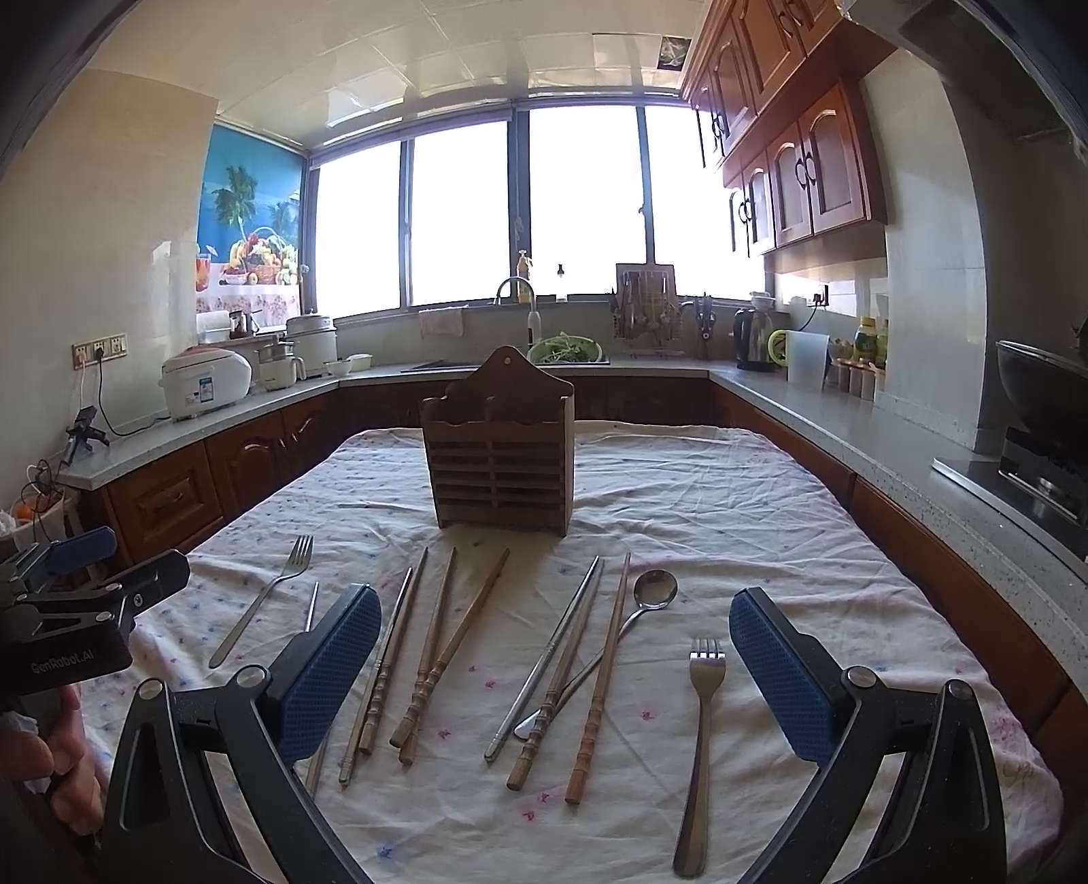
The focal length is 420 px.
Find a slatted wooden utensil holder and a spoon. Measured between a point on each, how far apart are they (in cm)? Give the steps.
Slatted wooden utensil holder: at (500, 431), depth: about 39.7 cm
Spoon: at (655, 584), depth: about 32.4 cm
Gap across the image: about 18.5 cm
Depth gap = 39.7 - 32.4 = 7.3 cm
Total distance = sqrt(gap across the image^2 + depth gap^2) = sqrt(18.5^2 + 7.3^2) = 19.9 cm
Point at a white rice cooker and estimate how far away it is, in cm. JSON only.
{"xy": [311, 332], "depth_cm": 164.2}
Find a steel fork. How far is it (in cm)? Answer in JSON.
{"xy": [708, 658], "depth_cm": 23.4}
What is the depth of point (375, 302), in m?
2.11
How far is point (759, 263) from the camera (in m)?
1.81
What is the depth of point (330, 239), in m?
2.00
